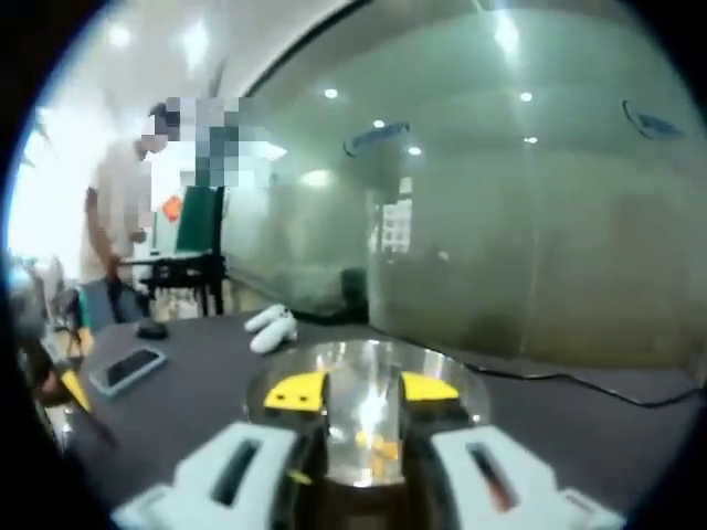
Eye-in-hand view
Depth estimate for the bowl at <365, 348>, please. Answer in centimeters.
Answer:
24.0 cm
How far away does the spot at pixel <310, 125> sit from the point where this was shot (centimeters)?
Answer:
78.1 cm
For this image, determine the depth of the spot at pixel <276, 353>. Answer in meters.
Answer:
0.403 m
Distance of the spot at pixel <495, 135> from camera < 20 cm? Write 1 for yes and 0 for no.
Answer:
0
